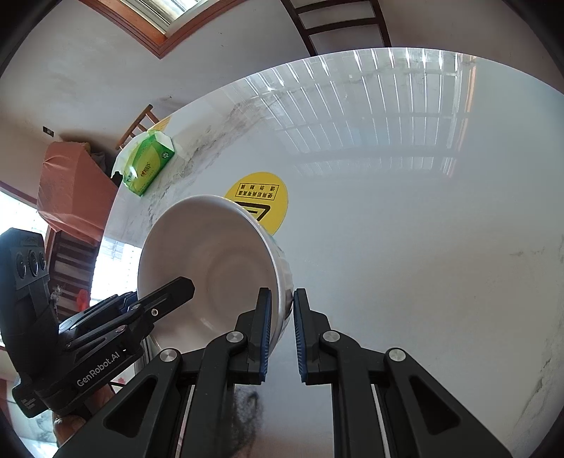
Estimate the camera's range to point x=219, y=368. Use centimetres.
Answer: 6.1
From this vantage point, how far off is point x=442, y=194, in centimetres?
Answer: 14.6
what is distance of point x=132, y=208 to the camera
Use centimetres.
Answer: 41.8
